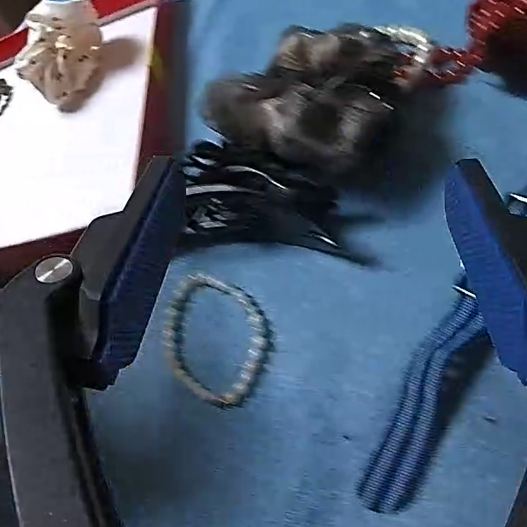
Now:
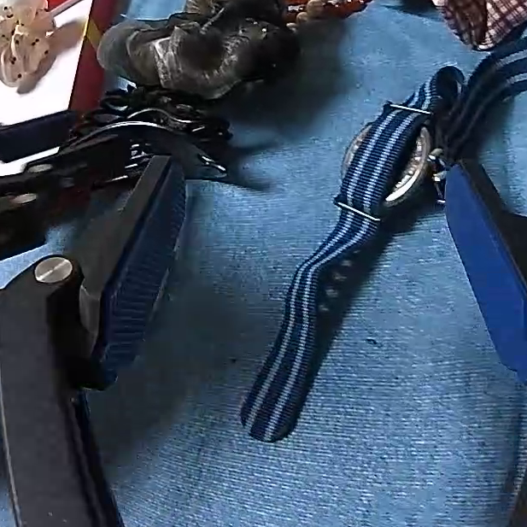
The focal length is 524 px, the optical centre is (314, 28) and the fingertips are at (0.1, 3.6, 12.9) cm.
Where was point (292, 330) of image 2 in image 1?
[410, 409]
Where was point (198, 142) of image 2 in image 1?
[304, 211]
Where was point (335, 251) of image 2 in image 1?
[454, 335]
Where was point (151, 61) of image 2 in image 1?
[259, 122]
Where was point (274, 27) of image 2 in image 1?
[389, 100]
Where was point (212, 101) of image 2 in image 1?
[330, 174]
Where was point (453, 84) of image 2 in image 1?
out of view
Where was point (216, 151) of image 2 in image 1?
[320, 220]
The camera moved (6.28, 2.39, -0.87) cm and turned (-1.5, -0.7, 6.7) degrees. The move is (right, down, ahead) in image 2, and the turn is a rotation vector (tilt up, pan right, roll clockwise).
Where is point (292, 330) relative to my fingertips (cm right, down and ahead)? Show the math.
In image 1: (410, 409)
Lens distortion: too large to triangulate
Estimated depth ≈ 16.9 cm
Right of the camera ≈ -0.8 cm
Down from the camera ≈ 11.1 cm
Offset = (right, down, depth) − fingertips = (-0.8, 11.1, 16.9) − (0.1, 3.6, 12.9) = (-0.9, 7.5, 4.0) cm
Between the fingers? no
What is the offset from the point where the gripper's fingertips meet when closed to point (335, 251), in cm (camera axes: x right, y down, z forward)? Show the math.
In image 1: (454, 335)
Lens distortion: too large to triangulate
Estimated depth ≈ 18.2 cm
Right of the camera ≈ 0.8 cm
Down from the camera ≈ 8.3 cm
Offset = (right, down, depth) − fingertips = (0.8, 8.3, 18.2) − (0.1, 3.6, 12.9) = (0.7, 4.7, 5.3) cm
Between the fingers? no
